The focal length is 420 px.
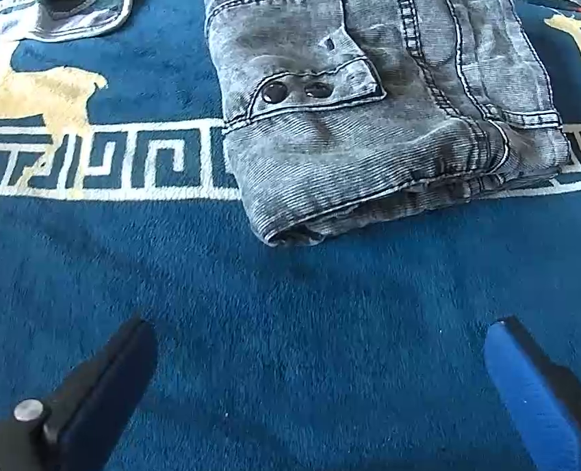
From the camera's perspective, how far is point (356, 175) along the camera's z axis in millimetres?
188

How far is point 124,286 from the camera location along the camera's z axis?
215mm

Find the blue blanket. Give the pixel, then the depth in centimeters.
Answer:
(326, 314), 21.3 centimeters

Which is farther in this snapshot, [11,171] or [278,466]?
[11,171]

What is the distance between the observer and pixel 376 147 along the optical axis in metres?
0.195

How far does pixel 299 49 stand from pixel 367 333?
17.5 centimetres

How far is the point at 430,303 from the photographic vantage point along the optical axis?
0.216 m

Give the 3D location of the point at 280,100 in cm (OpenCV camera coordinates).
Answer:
(-0.6, -7.1, 21.4)

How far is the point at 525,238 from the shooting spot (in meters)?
0.235

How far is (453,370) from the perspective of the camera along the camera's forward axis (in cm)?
19.8

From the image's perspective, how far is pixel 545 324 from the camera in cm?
20.8

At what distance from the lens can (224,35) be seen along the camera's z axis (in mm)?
245

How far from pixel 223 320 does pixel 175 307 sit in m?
0.026

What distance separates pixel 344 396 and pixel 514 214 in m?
0.158

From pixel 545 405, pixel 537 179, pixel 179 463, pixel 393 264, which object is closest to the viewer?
pixel 545 405

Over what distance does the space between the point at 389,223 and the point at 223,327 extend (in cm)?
10.9

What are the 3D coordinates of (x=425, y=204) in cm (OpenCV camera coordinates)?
(7.3, -1.6, 22.1)

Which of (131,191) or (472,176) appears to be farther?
(131,191)
